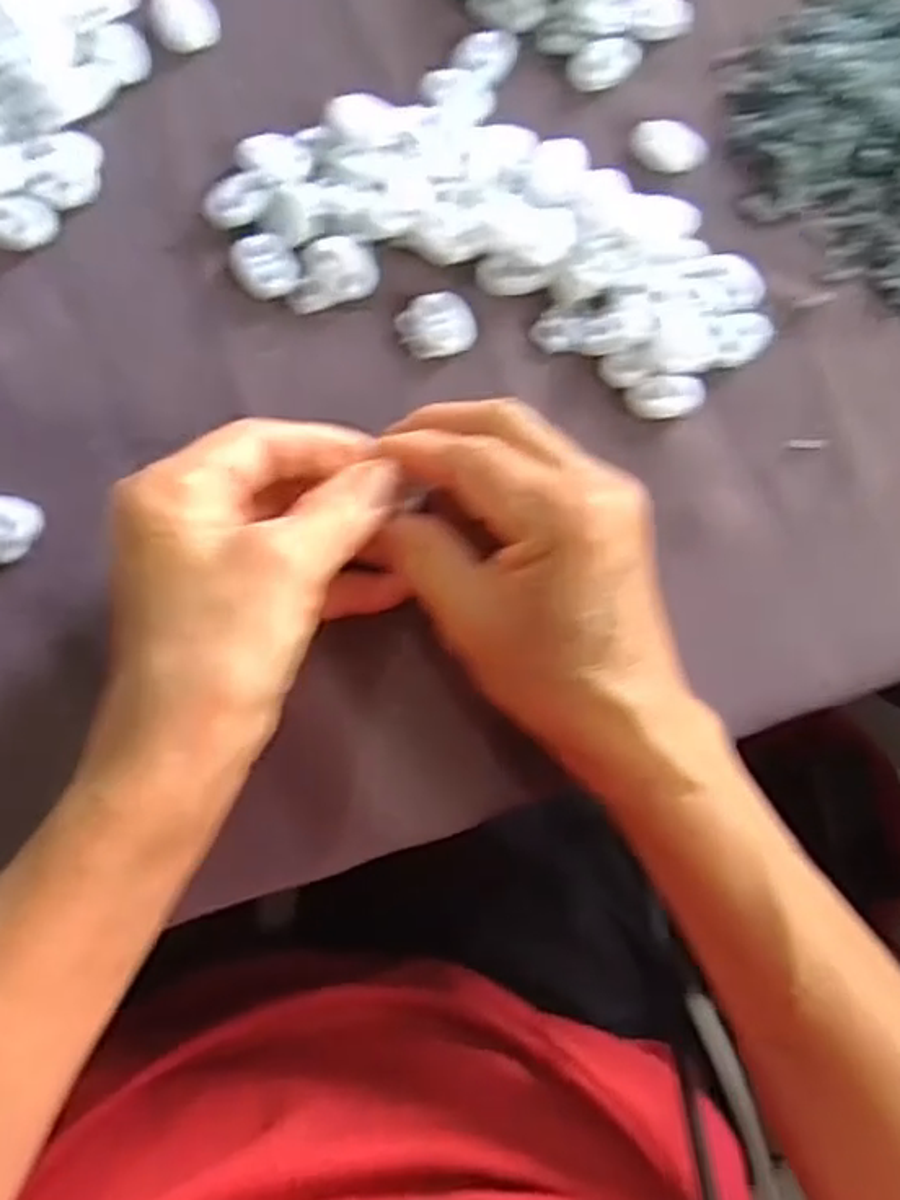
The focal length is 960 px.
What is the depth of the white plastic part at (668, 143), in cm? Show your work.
Opposite edges: (629, 147), (707, 147)
True size: about 2.9 cm
Size in pixels = 707 - 629 = 78 px
Depth = focal length * true size / size in pixels = 960 * 2.9 / 78 = 35.7 cm
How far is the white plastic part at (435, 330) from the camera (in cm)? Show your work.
Opposite edges: (394, 326), (477, 326)
True size: about 2.9 cm
Size in pixels = 477 - 394 = 83 px
Depth = focal length * true size / size in pixels = 960 * 2.9 / 83 = 33.5 cm
